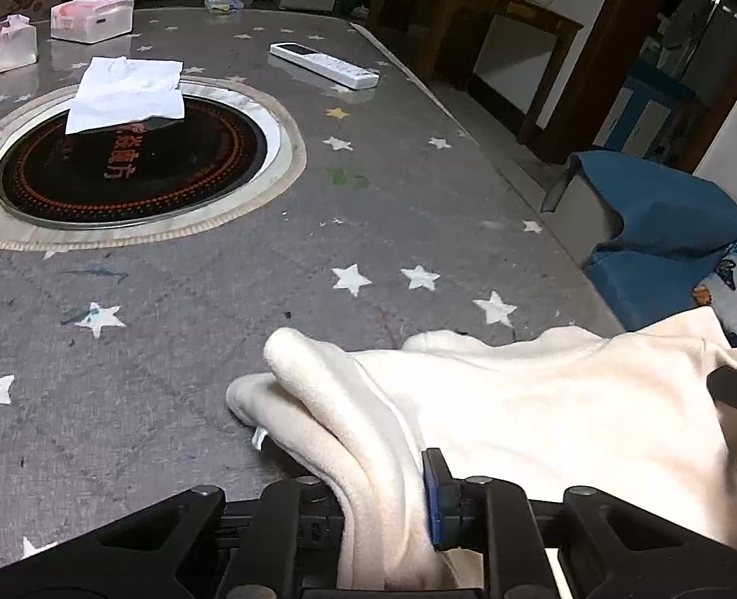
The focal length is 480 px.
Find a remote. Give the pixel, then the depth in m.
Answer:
(324, 64), 0.527 m

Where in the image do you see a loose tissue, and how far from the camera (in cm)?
[129, 93], 40.2 cm

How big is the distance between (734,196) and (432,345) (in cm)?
175.7

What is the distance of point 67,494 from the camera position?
15.0 cm

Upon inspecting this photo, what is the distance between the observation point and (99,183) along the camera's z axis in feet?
0.99

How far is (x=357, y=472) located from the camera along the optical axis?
0.396 feet

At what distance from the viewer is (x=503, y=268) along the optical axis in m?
0.33

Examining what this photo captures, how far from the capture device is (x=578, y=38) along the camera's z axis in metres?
1.95

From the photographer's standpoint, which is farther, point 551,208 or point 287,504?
point 551,208

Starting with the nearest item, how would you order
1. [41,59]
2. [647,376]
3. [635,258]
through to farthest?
[647,376], [41,59], [635,258]

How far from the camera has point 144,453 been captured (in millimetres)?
173

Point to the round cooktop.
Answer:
[132,170]

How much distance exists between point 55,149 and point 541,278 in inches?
15.95

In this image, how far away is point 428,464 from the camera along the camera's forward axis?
123 mm

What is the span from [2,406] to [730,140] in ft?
6.55

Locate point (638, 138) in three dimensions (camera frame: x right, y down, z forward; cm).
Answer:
(176.9, -112.0, 267.9)

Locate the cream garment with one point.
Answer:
(517, 407)

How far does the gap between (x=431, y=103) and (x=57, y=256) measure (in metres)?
0.46

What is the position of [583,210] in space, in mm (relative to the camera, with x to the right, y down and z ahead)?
(516, -226, 1060)

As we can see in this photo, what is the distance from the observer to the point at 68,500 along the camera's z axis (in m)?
0.15

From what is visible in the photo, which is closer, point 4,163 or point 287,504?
point 287,504
